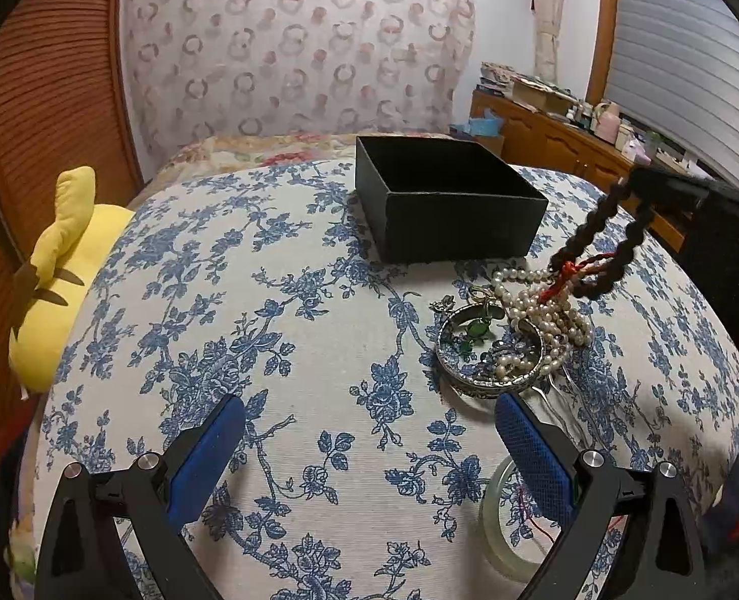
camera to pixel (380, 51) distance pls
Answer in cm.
It's roughly 155.8 centimeters from the lens.
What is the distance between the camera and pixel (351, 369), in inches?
6.3 inches.
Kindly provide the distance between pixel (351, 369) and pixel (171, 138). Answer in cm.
Around 226.9 centimeters.
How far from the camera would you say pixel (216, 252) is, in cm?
It's about 22.5 centimeters away.
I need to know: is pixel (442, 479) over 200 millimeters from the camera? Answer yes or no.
No.
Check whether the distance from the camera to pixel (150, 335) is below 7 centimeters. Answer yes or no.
No.
